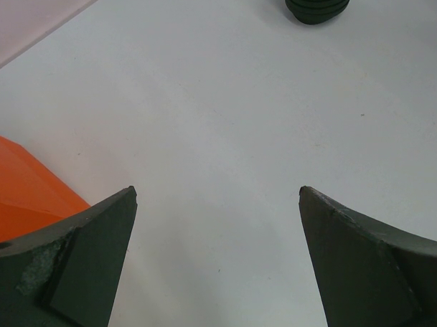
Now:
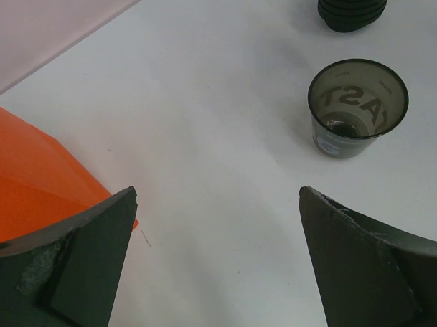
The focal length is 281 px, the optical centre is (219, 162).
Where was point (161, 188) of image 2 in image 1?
[138, 191]
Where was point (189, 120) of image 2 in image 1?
[162, 119]
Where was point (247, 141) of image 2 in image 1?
[223, 138]
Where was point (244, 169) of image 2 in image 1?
[222, 166]
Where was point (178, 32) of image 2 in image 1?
[146, 29]
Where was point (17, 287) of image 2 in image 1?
on the gripper
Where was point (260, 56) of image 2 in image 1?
[232, 51]
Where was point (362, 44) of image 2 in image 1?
[331, 36]
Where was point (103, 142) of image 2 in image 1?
[73, 147]
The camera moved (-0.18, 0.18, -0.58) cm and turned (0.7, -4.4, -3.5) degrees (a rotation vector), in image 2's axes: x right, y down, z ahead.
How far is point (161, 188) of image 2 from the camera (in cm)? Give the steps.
Match in image 1: (138, 191)
Lens distortion: small
With the camera's turn undone = (138, 191) rotated by (-0.7, 4.4, 3.5) degrees = (159, 190)
Shift in x = 159 - 161 = -2 px, too small to triangulate
Depth: about 36.9 cm
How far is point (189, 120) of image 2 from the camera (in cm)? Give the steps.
Match in image 1: (162, 119)
Lens distortion: small
With the camera's turn undone = (162, 119) rotated by (-0.7, 4.4, 3.5) degrees = (187, 120)
Shift in x = 187 - 189 = -2 px, too small to triangulate
Depth: about 39.8 cm
